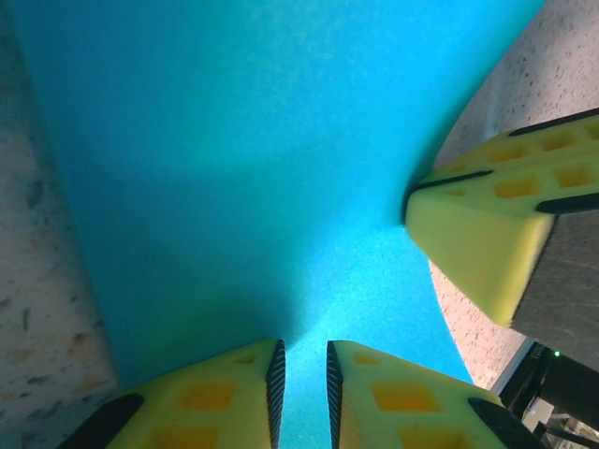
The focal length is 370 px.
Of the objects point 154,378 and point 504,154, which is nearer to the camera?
point 154,378

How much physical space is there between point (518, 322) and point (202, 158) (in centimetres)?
8.7

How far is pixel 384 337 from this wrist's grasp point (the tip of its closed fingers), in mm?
45

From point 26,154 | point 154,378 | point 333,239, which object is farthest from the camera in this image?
point 333,239

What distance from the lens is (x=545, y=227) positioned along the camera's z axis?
77mm

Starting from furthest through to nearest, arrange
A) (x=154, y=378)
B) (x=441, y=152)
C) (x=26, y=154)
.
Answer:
(x=441, y=152) → (x=154, y=378) → (x=26, y=154)

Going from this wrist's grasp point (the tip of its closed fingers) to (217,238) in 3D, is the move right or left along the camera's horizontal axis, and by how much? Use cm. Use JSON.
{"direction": "left", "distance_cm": 1.7}

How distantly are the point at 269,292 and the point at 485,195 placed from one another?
5.9cm

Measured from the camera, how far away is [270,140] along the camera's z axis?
6.9cm

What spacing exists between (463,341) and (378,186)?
0.144 meters

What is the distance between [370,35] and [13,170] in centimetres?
7.0

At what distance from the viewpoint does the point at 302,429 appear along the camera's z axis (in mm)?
111

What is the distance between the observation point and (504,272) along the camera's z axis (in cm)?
8.6

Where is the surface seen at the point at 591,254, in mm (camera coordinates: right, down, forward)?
(62, 7, 76)

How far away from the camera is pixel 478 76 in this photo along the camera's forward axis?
118 mm

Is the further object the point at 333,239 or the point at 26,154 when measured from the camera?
the point at 333,239

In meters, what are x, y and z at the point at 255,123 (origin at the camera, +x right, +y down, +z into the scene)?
(-0.008, -0.018, 0.066)

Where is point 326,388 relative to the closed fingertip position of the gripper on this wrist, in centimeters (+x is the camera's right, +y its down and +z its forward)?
(0.7, 1.7, 1.9)

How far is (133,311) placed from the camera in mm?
62

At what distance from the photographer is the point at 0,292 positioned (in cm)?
4.9

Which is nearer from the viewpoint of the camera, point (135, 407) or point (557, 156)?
point (135, 407)

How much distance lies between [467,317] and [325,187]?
14.6 centimetres

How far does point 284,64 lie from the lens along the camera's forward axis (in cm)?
6.6

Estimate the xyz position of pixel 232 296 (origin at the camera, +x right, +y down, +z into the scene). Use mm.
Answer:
(-14, 15, 76)

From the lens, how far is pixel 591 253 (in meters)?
0.076

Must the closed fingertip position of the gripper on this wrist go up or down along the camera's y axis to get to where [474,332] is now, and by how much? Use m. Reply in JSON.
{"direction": "down", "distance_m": 0.028}
